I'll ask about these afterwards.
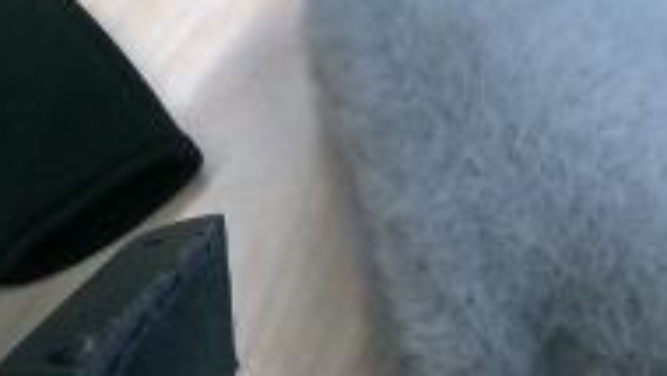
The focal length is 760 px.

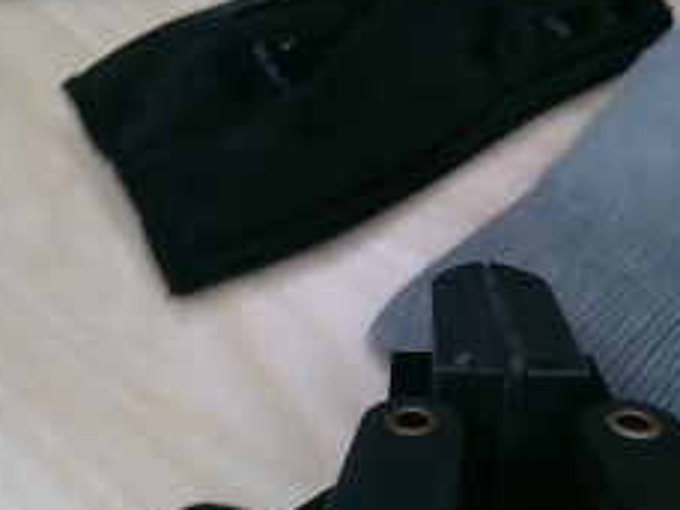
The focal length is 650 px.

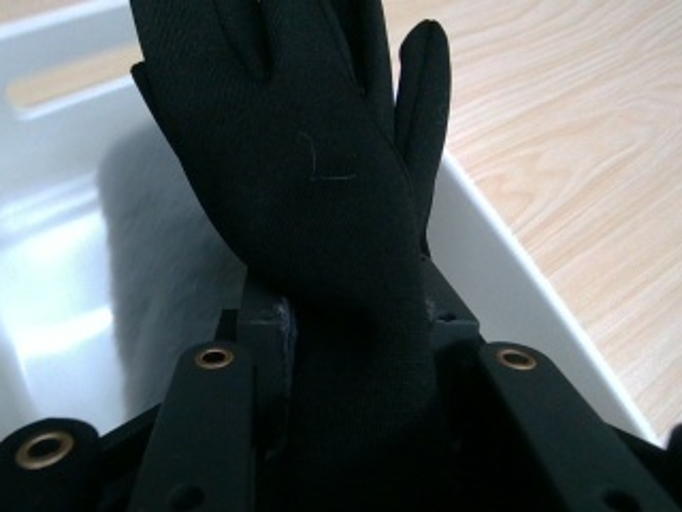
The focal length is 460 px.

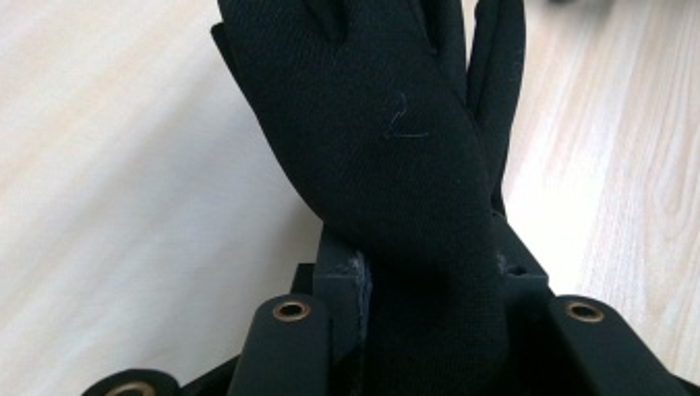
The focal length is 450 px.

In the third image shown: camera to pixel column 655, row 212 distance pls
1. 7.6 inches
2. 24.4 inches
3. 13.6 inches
3

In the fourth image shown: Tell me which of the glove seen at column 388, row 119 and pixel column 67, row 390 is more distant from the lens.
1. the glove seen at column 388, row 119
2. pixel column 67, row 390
2

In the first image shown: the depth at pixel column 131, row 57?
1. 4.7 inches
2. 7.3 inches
2

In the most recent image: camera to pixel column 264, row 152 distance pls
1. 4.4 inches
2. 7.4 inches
2

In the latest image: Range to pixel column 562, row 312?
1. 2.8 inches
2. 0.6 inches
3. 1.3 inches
1

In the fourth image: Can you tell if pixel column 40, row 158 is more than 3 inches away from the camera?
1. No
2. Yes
2

